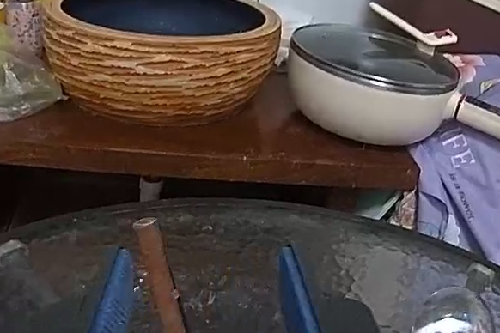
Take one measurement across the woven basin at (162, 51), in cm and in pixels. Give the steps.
Actual span ~ 34.4 cm
Opposite edges: (44, 45), (273, 65)
Span in the image = sqrt((273 - 44)**2 + (65 - 45)**2) = 230 px
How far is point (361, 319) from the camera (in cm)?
8.7
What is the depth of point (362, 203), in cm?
79.9
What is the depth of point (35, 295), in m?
0.443
